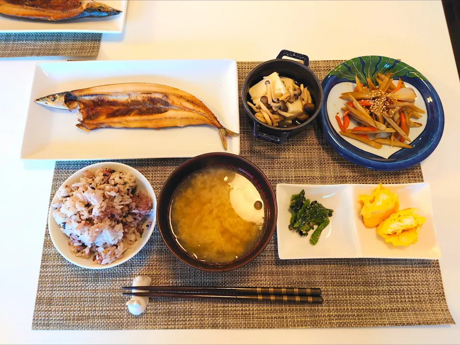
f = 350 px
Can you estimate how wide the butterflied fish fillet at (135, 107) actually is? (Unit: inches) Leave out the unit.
2.2
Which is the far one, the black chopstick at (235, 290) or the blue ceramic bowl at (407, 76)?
blue ceramic bowl
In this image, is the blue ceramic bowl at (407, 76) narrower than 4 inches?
No
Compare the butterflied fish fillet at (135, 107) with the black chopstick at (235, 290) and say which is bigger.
butterflied fish fillet
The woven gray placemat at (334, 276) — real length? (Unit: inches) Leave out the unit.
17.8
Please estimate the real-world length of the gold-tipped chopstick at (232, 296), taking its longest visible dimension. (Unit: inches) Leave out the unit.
8.5
